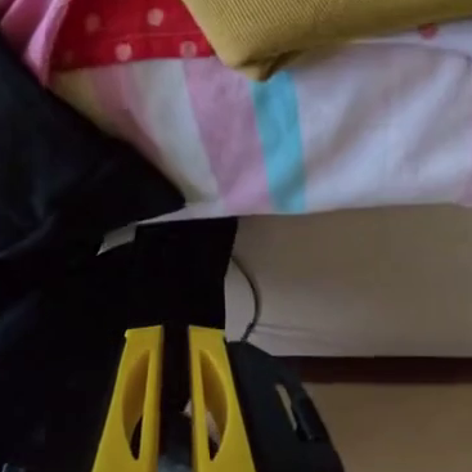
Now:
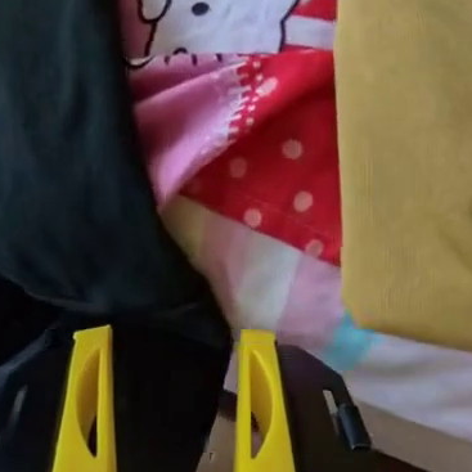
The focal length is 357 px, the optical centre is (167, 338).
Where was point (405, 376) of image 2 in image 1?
[357, 134]
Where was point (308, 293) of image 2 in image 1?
[207, 91]
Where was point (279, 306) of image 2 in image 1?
[192, 121]
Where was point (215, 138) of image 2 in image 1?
[56, 3]
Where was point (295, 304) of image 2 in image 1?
[202, 108]
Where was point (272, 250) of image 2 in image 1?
[155, 71]
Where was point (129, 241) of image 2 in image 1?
[33, 124]
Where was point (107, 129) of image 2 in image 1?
out of view
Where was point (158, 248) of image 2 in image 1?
[57, 115]
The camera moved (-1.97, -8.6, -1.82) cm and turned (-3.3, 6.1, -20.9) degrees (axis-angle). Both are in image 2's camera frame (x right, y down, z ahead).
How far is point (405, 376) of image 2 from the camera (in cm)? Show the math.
In image 1: (357, 134)
Lens distortion: too large to triangulate
Depth by eye ≈ 15.9 cm
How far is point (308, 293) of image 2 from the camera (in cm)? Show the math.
In image 1: (207, 91)
Lens distortion: too large to triangulate
Depth by eye ≈ 15.4 cm
